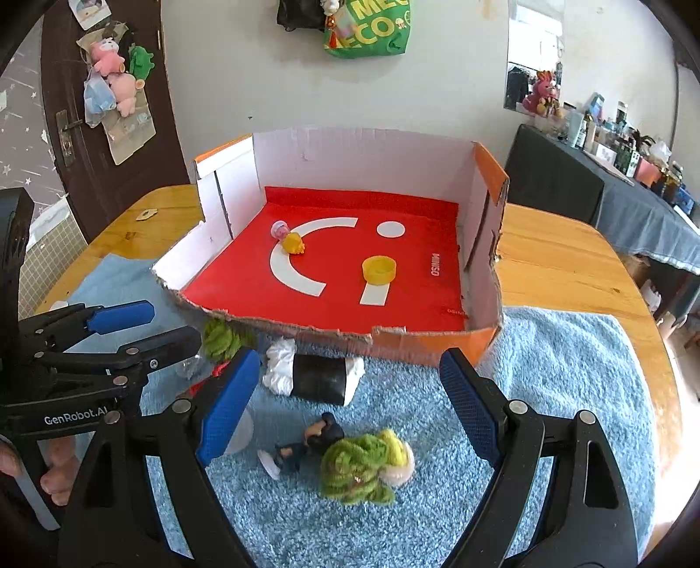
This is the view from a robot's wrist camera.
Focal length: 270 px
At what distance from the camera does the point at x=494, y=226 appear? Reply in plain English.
The camera sees the point at x=494, y=226 at a depth of 18.2 centimetres.

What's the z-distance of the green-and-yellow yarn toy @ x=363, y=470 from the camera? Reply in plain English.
From the lens, the green-and-yellow yarn toy @ x=363, y=470 is about 11.0 centimetres away.

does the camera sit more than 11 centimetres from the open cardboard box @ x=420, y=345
yes

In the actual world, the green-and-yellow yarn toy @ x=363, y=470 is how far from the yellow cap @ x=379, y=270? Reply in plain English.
The vector from the green-and-yellow yarn toy @ x=363, y=470 to the yellow cap @ x=379, y=270 has a length of 16.8 centimetres.

